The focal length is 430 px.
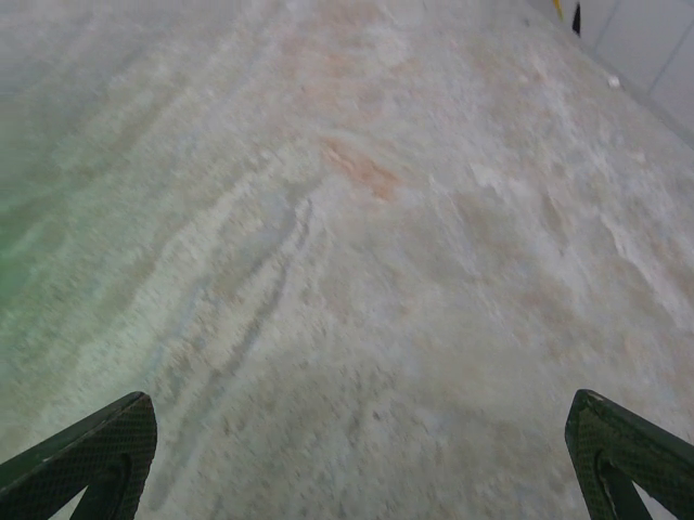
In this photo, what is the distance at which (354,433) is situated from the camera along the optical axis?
13.4cm

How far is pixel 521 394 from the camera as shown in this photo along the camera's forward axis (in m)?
0.143

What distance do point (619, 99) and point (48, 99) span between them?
0.346m

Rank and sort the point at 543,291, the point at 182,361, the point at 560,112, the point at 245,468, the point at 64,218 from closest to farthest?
1. the point at 245,468
2. the point at 182,361
3. the point at 543,291
4. the point at 64,218
5. the point at 560,112

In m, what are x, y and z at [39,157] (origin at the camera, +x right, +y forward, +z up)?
(-0.161, 0.216, 0.053)

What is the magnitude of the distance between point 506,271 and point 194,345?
0.125 meters

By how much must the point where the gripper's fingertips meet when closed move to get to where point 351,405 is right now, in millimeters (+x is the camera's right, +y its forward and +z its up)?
(-2, 45, -13)

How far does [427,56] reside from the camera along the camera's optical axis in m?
0.285

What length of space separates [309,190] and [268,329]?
7.6 centimetres

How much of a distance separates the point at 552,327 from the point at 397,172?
0.102 m

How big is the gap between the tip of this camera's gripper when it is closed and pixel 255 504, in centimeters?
5.4

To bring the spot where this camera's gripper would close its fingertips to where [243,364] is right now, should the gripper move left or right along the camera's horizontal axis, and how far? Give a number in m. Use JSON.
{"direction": "left", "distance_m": 0.040}

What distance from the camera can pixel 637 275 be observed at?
0.174 m

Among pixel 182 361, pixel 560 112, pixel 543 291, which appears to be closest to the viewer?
pixel 182 361

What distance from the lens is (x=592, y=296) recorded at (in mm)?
168

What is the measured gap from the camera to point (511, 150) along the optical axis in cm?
22.4

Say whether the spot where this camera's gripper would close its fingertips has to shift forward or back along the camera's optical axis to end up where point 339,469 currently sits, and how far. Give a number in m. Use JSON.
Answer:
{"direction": "forward", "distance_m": 0.033}

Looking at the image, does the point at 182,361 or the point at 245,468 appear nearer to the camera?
the point at 245,468

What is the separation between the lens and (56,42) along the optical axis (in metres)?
0.294

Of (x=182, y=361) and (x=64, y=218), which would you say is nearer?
(x=182, y=361)

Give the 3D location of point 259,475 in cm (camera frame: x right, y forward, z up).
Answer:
(-2.7, 12.6, -6.4)

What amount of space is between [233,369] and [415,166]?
0.132m

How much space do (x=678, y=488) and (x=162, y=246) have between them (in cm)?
18.0

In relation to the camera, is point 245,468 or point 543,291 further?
point 543,291

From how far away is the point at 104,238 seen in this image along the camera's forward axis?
18.3cm

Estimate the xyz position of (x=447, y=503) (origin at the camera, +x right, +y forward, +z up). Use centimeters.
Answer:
(2.8, 12.2, -7.1)

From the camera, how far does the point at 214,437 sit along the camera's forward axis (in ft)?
0.436
